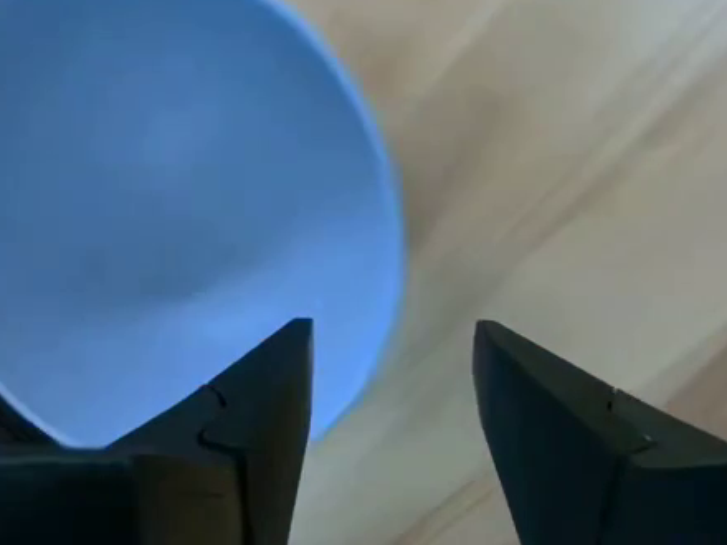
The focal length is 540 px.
As shown by the wrist cam, the gripper reaches the lavender bowl at pixel (152, 184) in aim by moving up.
Only counting the approach direction, the lavender bowl at pixel (152, 184) is forward of the fingertip plane by 10.1 cm.
The arm's lateral step to align the jaws with the lavender bowl at pixel (152, 184) is 8.6 cm left.
